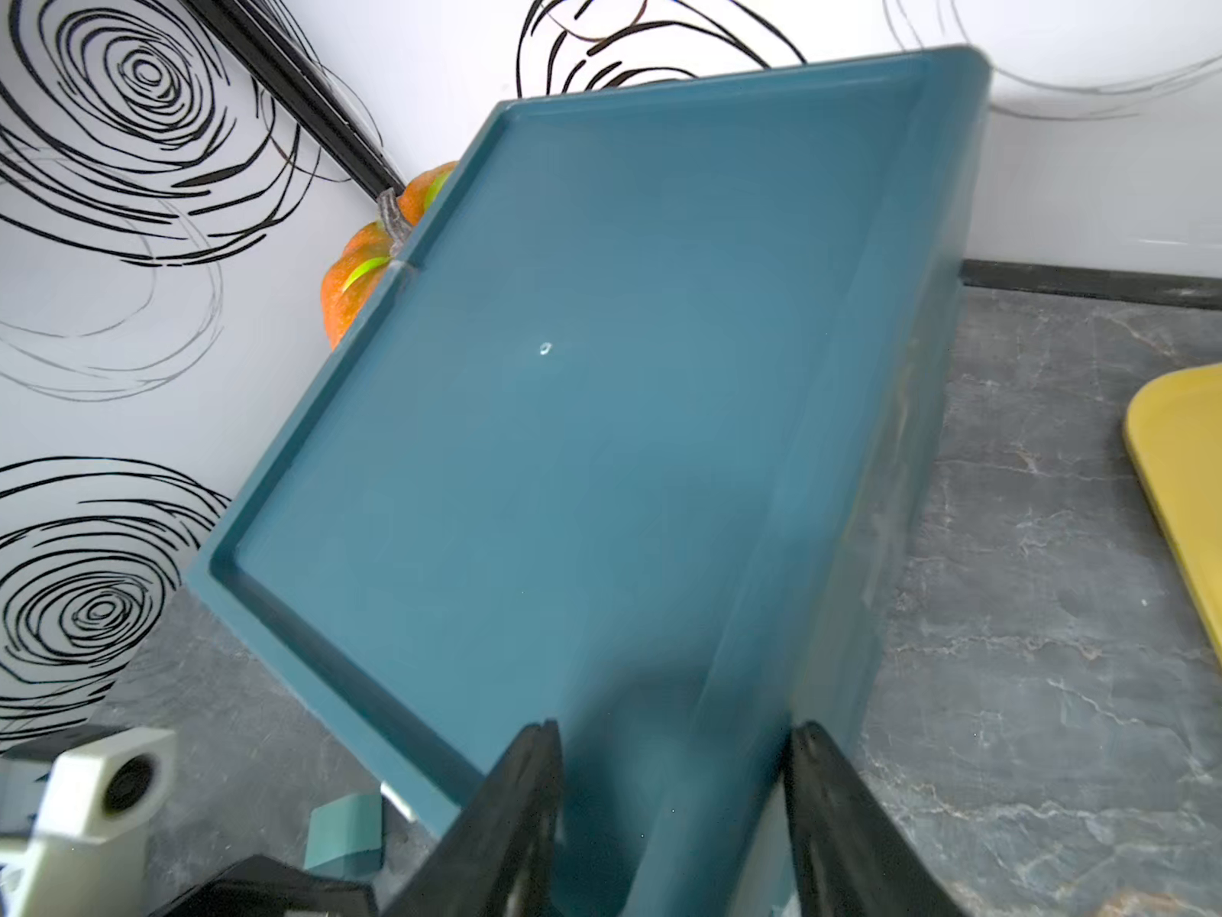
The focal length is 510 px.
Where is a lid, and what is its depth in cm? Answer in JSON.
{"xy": [588, 398], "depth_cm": 13.4}
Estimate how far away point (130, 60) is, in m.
0.474
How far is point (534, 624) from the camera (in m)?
0.113
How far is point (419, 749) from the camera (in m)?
0.109
